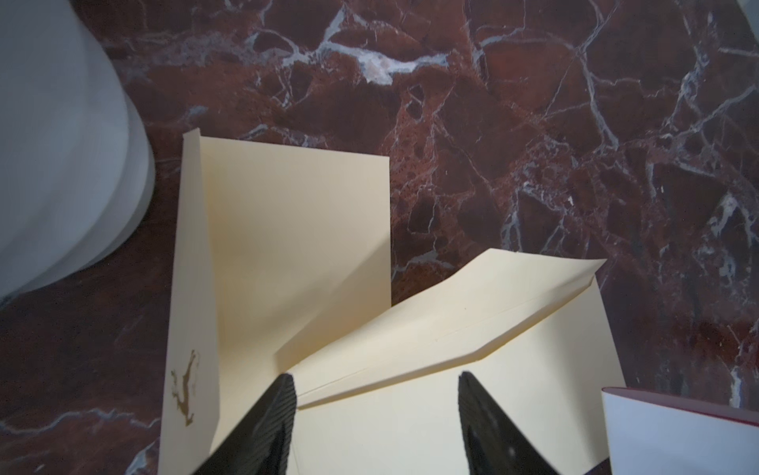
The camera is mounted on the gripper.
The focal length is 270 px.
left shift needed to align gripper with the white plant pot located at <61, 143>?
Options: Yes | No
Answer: Yes
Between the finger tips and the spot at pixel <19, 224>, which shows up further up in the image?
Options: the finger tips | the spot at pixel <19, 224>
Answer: the spot at pixel <19, 224>
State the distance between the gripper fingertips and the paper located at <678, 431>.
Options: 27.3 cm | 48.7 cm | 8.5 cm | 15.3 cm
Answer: 15.3 cm
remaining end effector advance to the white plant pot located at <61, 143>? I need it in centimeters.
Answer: 0.8 cm
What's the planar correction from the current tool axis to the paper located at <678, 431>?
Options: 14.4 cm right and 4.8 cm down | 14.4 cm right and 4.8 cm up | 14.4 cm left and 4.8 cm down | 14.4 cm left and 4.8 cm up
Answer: 14.4 cm right and 4.8 cm down
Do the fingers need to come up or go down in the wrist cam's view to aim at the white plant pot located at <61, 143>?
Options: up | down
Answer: up
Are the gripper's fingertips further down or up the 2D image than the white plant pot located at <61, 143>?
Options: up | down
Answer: down
